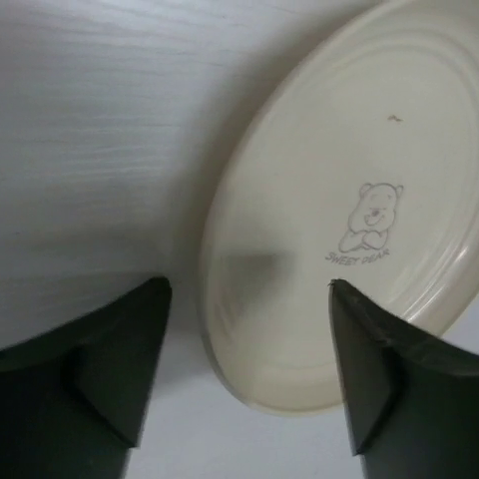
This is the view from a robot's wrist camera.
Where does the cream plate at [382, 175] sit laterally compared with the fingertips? 6.1 centimetres to the right.
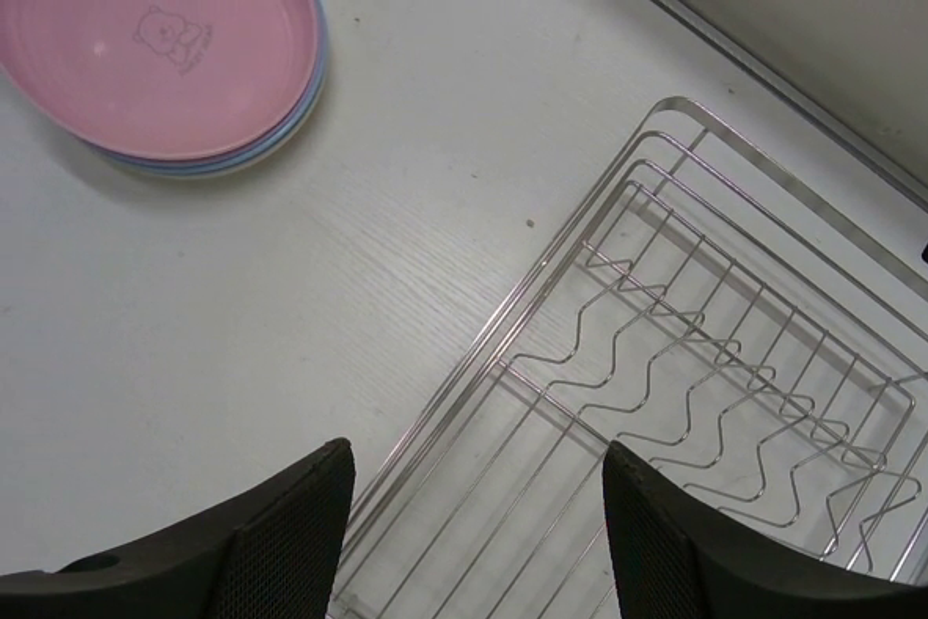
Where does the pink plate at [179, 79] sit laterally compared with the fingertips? 22.8 centimetres to the left.
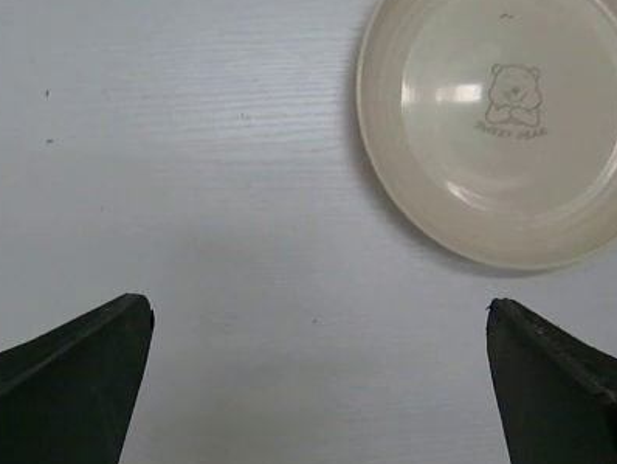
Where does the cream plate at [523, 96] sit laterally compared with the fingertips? 11.5 centimetres to the right.
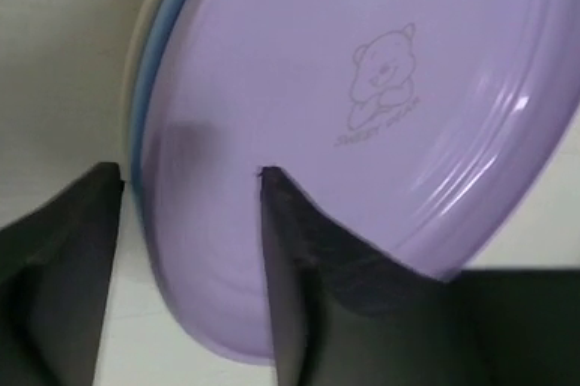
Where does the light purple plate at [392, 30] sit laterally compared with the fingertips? 6.4 centimetres to the right.
